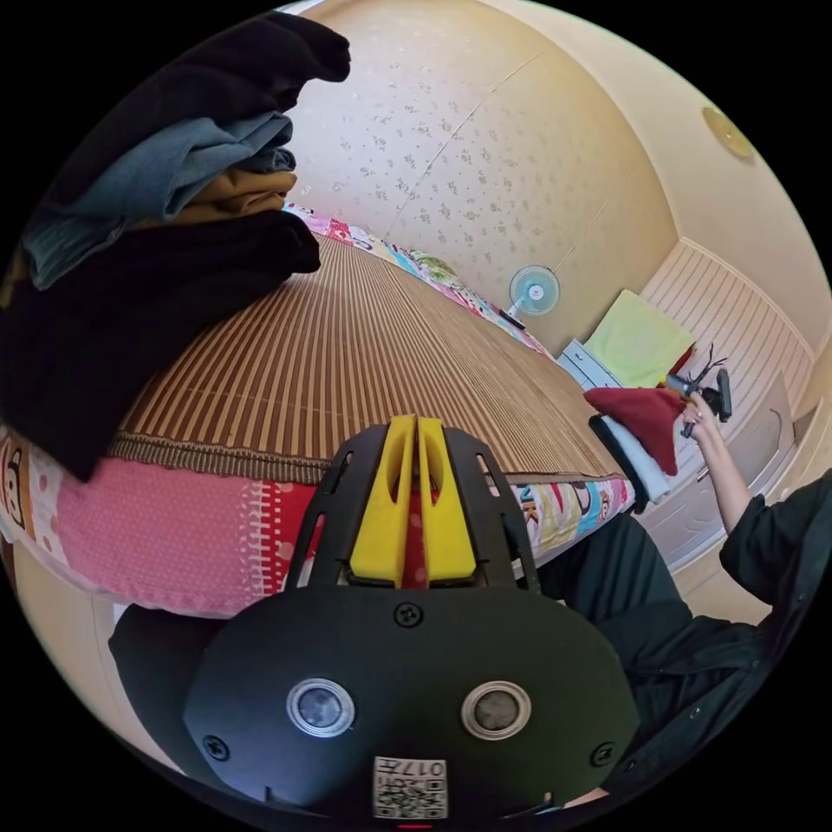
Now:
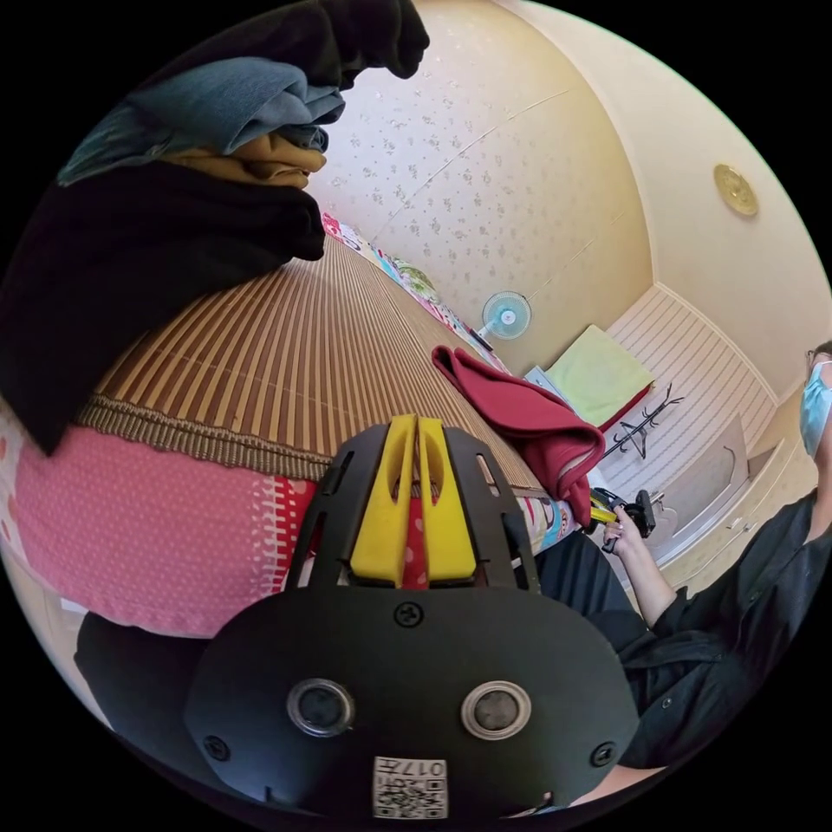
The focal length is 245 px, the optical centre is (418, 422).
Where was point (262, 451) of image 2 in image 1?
[251, 460]
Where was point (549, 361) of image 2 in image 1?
[586, 333]
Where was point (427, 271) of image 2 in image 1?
[446, 258]
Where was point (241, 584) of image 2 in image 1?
[233, 572]
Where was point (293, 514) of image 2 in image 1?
[278, 510]
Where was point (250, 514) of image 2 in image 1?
[238, 512]
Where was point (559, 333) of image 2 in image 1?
[592, 302]
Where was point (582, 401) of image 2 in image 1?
[625, 372]
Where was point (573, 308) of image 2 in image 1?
[602, 275]
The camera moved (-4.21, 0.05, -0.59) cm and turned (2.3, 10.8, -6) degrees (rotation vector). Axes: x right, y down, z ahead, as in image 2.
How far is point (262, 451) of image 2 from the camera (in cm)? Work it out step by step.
Same point in image 1: (251, 460)
Lens distortion: too large to triangulate
Estimated depth ~ 10.8 cm
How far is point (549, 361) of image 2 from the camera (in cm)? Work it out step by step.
Same point in image 1: (586, 333)
Lens distortion: too large to triangulate
Estimated depth ~ 276.4 cm
